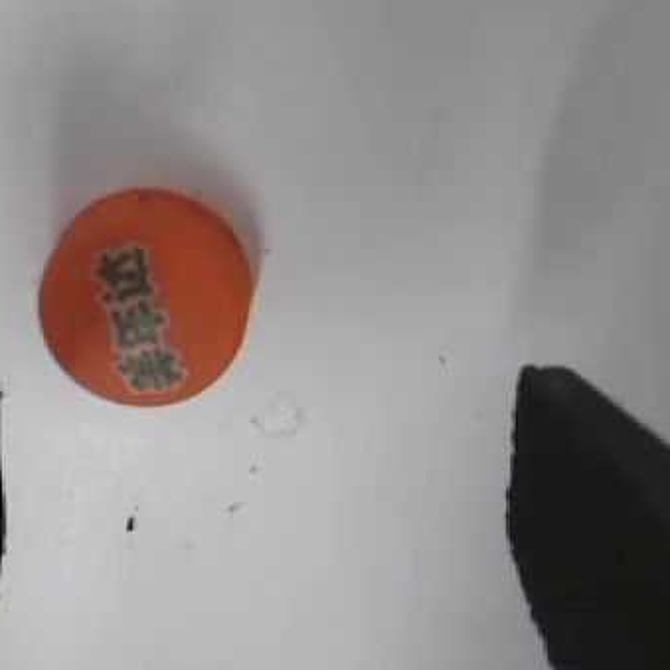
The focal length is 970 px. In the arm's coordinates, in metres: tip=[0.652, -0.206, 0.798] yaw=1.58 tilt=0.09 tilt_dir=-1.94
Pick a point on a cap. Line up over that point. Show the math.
Cap: at (149, 295)
Where the gripper would land: (270, 353)
Offset right in the picture ≈ -0.015 m
Offset up in the picture ≈ 0.014 m
Picture right, in the arm's axes = (cos(yaw), sin(yaw)) = (cos(1.58), sin(1.58)) = (-0.009, 1.000)
Picture up, in the arm's axes = (-sin(yaw), cos(yaw)) = (-1.000, -0.009)
Move = offset right × picture right + offset up × picture up = -0.015 × (-0.009, 1.000) + 0.014 × (-1.000, -0.009) = (-0.014, -0.015) m
Goal = tip + move = (0.652, -0.206) + (-0.014, -0.015) = (0.638, -0.221) m
Length of the move = √((-0.014)² + (-0.015)²) = 0.021 m
Lined up before the move (within 0.02 m)? 0.021 ≥ 0.02, so no
